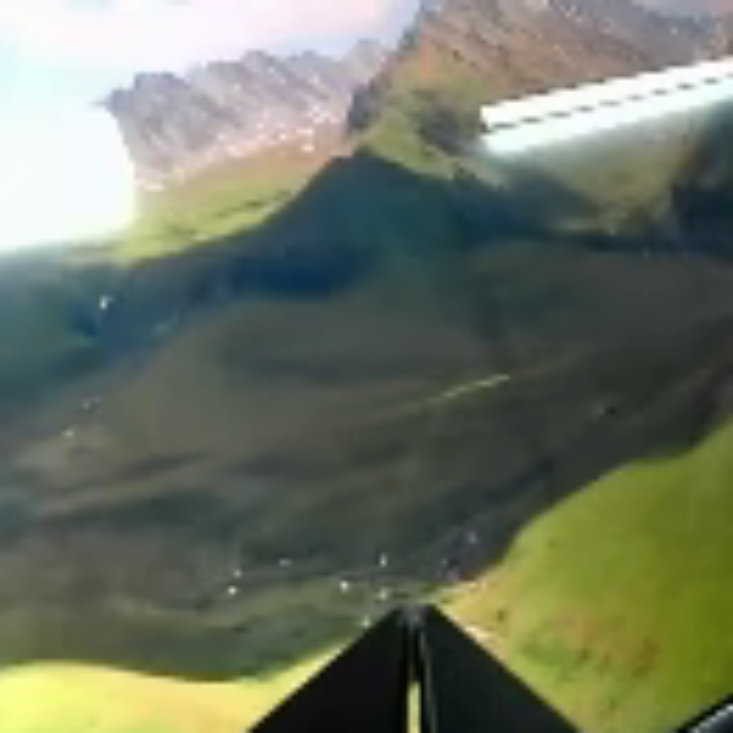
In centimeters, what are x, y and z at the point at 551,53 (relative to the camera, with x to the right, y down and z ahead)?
(10.2, -17.3, 75.6)

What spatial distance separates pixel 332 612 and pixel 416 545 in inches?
2.18

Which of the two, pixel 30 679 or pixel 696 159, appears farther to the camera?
pixel 696 159

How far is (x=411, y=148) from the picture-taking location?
0.69 m

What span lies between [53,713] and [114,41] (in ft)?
0.98

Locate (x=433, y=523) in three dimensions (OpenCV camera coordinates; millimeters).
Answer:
(32, 74, 628)

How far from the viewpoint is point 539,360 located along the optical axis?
0.69 meters

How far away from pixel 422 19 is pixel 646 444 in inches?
9.92

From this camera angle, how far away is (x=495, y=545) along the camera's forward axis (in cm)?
64.2

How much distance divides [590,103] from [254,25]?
20.5 centimetres

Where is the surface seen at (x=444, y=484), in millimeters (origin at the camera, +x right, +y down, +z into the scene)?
(37, 56, 637)

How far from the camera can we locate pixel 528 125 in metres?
0.73

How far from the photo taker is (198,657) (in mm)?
553

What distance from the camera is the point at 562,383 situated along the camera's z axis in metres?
0.69

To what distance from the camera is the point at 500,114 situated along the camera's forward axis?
722mm

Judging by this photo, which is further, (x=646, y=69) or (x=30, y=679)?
(x=646, y=69)

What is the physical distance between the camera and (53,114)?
0.59m

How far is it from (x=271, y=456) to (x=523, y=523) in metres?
0.14

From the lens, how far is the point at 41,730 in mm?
514

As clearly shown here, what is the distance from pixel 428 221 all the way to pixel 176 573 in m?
0.23
